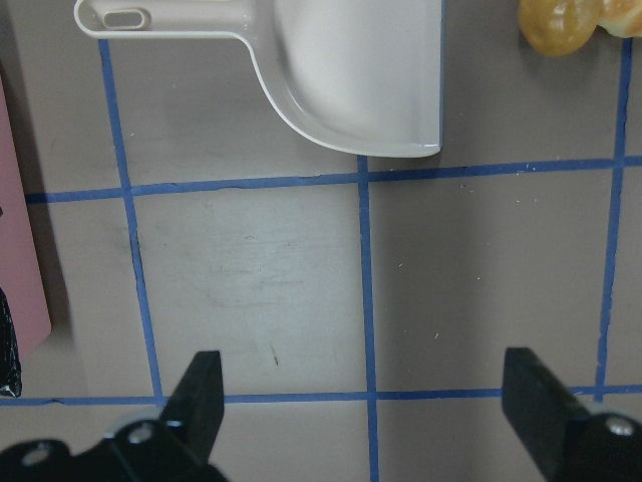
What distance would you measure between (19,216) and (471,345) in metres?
0.475

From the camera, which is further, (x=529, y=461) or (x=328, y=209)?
(x=529, y=461)

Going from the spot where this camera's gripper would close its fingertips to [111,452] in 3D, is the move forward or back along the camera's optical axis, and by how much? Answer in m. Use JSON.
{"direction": "back", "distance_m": 0.068}

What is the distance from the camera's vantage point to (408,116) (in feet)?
1.417

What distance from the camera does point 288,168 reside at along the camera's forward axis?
18.01 inches

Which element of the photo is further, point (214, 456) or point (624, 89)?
point (214, 456)

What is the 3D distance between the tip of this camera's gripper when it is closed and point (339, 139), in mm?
299

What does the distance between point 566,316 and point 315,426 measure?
0.290m

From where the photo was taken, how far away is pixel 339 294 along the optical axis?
0.484 metres

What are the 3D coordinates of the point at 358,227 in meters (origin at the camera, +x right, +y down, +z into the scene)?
(0.029, -0.012, 0.467)

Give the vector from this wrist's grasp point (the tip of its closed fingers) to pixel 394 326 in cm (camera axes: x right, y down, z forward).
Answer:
(5.7, 5.2, 32.9)

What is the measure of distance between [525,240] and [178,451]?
1.420 ft

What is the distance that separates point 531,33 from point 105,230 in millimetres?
444

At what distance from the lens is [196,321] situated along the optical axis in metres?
0.500

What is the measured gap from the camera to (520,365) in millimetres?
130

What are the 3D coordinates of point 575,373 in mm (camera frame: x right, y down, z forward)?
(257, 139, 488)

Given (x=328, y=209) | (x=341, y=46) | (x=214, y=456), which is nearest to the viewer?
(x=341, y=46)

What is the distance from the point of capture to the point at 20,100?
1.502 feet

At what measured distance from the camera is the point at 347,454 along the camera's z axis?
0.526 meters

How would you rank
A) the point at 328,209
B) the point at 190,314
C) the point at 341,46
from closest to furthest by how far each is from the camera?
1. the point at 341,46
2. the point at 328,209
3. the point at 190,314

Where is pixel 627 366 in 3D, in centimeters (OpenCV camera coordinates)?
(30.8, 13.1, 48.3)

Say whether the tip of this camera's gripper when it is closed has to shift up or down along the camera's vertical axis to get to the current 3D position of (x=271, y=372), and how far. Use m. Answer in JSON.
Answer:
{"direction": "down", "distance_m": 0.105}

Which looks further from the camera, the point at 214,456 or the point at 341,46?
the point at 214,456

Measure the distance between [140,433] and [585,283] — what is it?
47.3cm

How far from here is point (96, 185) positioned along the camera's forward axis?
18.60 inches

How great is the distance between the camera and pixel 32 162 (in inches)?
18.56
